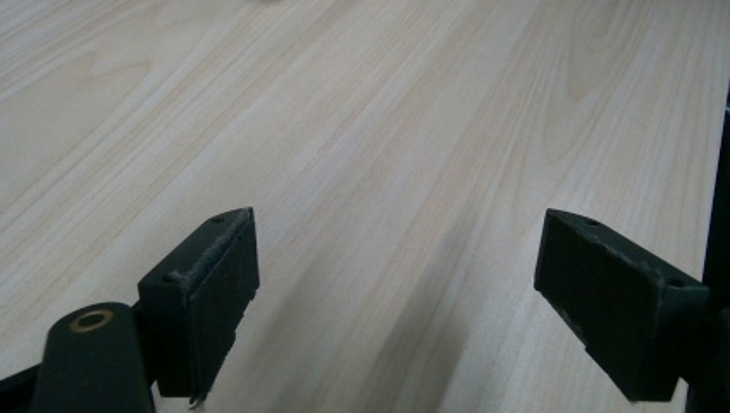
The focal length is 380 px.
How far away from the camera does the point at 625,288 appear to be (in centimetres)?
6.8

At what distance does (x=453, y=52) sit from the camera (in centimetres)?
18.1

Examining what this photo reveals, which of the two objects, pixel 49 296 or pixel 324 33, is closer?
pixel 49 296

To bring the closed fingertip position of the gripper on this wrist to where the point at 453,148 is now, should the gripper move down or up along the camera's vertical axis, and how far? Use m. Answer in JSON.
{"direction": "up", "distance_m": 0.032}

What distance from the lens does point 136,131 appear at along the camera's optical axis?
145mm

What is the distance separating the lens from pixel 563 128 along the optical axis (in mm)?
169

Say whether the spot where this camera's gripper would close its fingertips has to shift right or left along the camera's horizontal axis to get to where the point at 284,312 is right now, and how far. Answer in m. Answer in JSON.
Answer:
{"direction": "left", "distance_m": 0.036}

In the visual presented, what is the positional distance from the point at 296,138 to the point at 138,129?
6.1 centimetres

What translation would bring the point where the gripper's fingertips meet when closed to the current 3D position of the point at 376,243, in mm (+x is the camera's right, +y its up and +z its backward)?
(-6, -6, -23)

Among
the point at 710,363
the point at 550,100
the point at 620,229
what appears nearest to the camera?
the point at 710,363

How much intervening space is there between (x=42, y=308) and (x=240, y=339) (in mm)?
62

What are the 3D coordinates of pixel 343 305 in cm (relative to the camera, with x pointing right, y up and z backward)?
(-0.7, -3.3, -12.5)

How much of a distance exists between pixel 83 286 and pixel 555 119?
0.643ft

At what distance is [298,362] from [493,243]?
81mm

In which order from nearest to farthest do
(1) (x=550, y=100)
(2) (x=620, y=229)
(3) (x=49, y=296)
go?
(3) (x=49, y=296) → (2) (x=620, y=229) → (1) (x=550, y=100)

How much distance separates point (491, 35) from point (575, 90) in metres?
0.050

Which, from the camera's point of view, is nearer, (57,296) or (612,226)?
(57,296)

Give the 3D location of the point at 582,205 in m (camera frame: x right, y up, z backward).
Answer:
(0.089, 0.001, -0.152)

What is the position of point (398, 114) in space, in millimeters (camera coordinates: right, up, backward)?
(14, 40, -162)

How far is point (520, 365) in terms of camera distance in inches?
4.84

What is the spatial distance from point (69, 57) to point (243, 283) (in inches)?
5.76

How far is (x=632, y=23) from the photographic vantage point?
20.6cm

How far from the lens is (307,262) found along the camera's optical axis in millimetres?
130

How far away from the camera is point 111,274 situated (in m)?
0.122

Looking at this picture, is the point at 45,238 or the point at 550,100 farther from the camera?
the point at 550,100

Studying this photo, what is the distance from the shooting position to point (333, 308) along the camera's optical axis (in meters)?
0.125

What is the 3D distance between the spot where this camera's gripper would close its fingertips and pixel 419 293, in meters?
0.029
